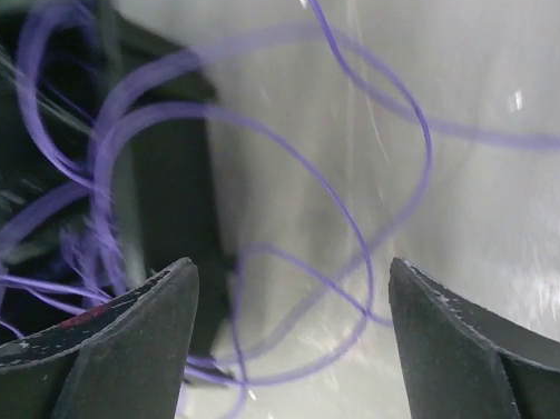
1. What is the depth value of the point at (126, 300), in m?
0.106 meters
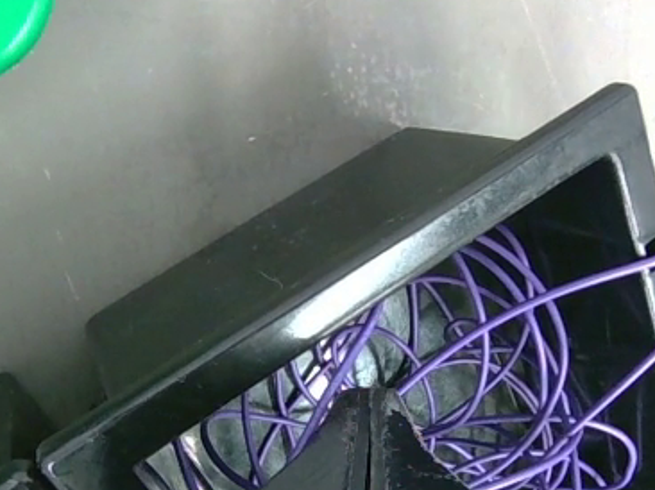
2. What is the depth value of the point at (247, 292), in m?
0.131 meters
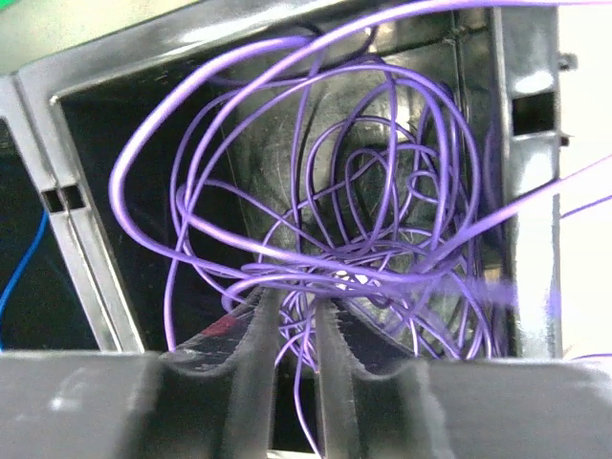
3. What is the depth value of the point at (366, 345), in m?
0.081 meters
